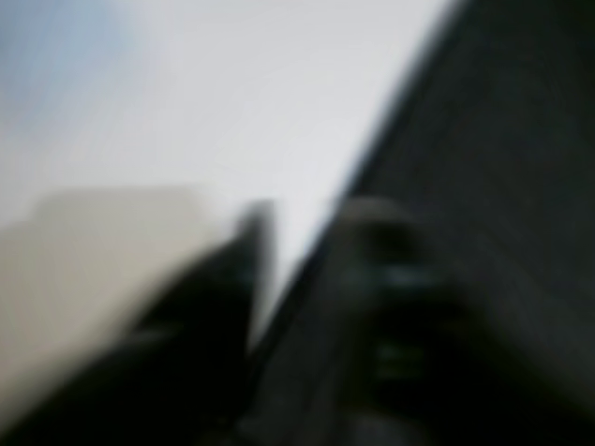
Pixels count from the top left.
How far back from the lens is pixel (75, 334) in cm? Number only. 15.4
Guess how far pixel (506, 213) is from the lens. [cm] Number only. 19.2
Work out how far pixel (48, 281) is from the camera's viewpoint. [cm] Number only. 15.2
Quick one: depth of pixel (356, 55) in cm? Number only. 17.6
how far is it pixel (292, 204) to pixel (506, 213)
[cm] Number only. 8.4
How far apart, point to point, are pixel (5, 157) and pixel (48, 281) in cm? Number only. 3.7
